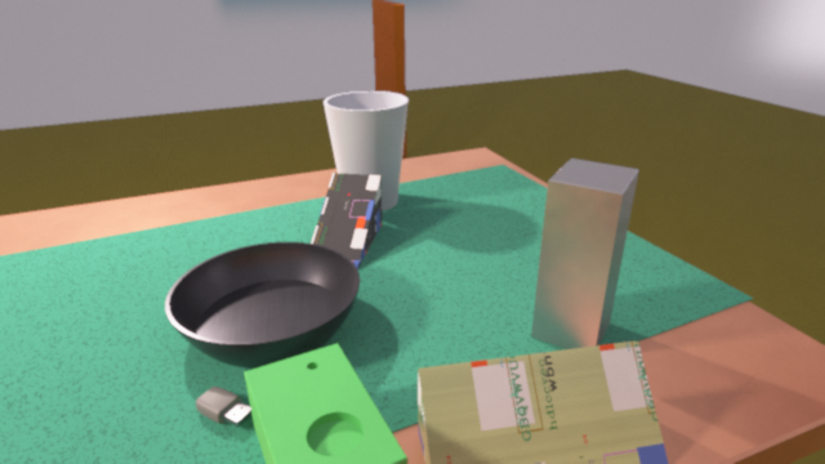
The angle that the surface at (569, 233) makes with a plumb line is 0°.
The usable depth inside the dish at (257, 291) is 27mm.
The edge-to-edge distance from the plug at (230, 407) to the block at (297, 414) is 6mm.
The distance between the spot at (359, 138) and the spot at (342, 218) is 83mm.
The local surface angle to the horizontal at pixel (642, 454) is 46°.
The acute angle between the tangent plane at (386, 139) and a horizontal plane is 83°.
